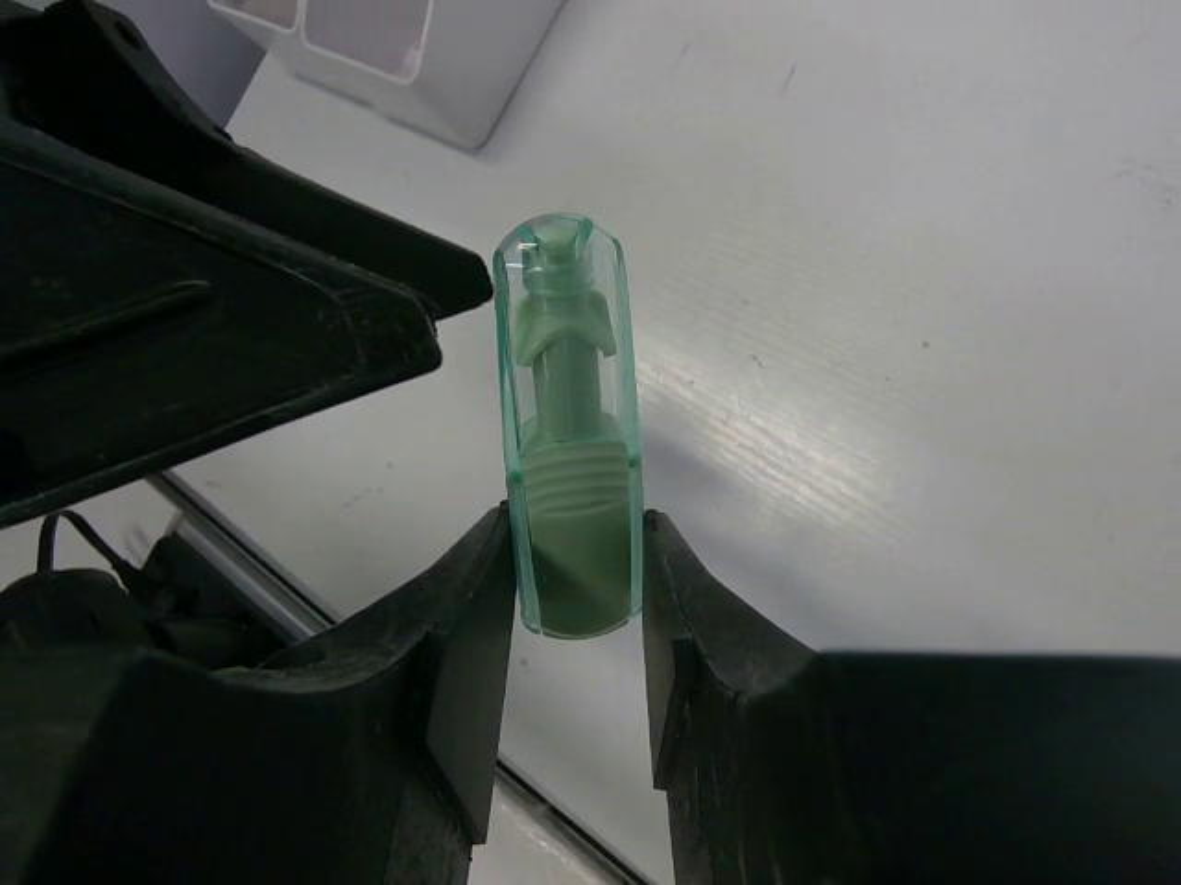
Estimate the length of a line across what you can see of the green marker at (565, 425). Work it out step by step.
Real span ≈ 2.2 cm
Edge pixels: (505, 430), (637, 421)
Apparent span = √((637 − 505)² + (430 − 421)²) = 132 px
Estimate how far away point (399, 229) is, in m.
0.184
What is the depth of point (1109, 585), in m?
0.290
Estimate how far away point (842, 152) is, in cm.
36.0
